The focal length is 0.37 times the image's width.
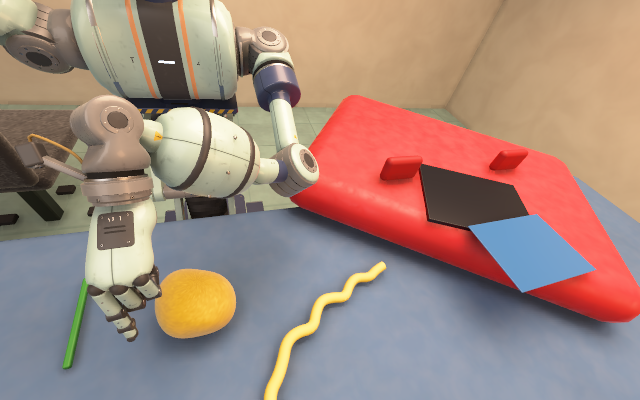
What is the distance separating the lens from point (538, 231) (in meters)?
0.685

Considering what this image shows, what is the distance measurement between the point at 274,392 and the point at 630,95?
283.4 cm

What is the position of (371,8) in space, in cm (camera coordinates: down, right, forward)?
(-167.5, 45.0, 222.8)

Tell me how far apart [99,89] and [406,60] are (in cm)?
284.0

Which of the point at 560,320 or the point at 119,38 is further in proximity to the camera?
the point at 560,320

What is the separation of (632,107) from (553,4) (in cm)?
108.2

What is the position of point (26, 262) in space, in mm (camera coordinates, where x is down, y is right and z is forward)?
(141, -664, 576)

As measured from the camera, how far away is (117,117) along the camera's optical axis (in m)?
0.259

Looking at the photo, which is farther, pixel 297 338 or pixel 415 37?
pixel 415 37

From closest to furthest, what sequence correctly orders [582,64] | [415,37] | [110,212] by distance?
[110,212] → [582,64] → [415,37]

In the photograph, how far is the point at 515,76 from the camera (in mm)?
2477

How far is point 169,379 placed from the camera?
477 mm

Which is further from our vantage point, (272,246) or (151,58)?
(272,246)

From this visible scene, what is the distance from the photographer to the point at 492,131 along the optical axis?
2750 mm

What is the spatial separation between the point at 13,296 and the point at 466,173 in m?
1.210

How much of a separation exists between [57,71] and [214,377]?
0.712m

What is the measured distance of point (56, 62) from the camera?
52.0 cm

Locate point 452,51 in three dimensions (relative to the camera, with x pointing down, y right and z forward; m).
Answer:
(-1.606, 1.433, 2.754)

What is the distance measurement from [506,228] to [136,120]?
0.813 m

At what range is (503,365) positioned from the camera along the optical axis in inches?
23.24

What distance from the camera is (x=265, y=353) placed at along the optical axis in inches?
20.89

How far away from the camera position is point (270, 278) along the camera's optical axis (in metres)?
0.643

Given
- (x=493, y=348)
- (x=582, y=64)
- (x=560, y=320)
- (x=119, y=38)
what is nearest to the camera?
(x=119, y=38)
